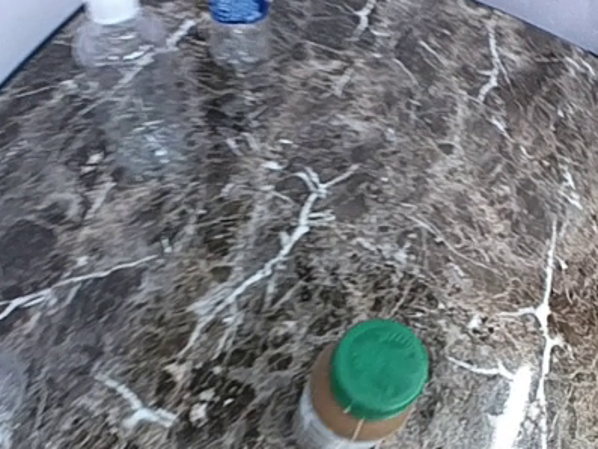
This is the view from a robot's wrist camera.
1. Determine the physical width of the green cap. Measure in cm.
4.1 centimeters.
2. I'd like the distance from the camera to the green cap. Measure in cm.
19.8 centimeters.
